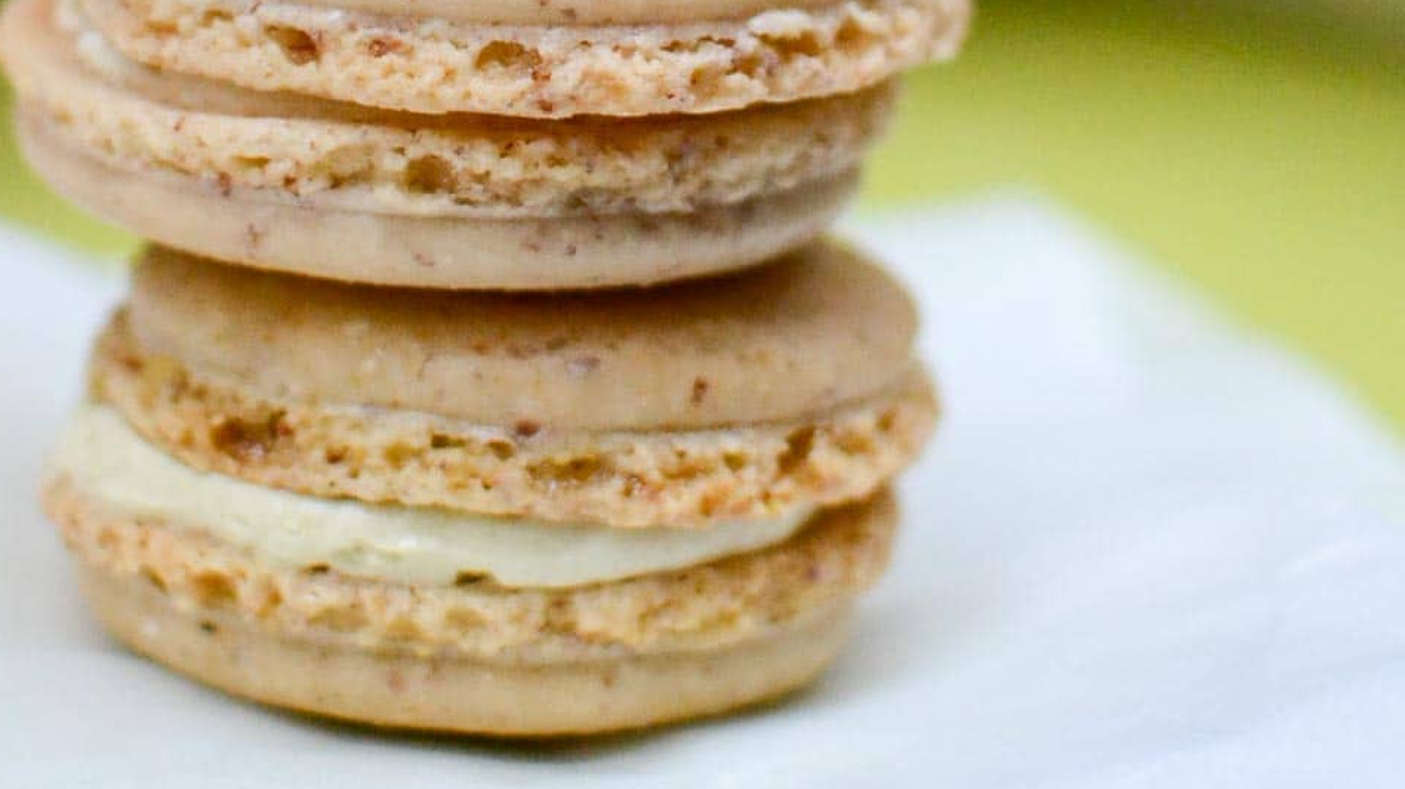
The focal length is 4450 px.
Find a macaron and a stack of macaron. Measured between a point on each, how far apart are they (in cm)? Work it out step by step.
Macaron: pixel (481, 55), depth: about 21.9 cm
Stack of macaron: pixel (487, 37), depth: about 21.9 cm
Gap across the image: about 0.1 cm
Depth gap = 21.9 - 21.9 = 0.0 cm
Straight-line distance = sqrt(gap across the image^2 + depth gap^2) = sqrt(0.1^2 + 0.0^2) = 0.1 cm
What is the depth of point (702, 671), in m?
0.23
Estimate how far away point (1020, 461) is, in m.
0.26
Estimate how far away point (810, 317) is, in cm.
23.6
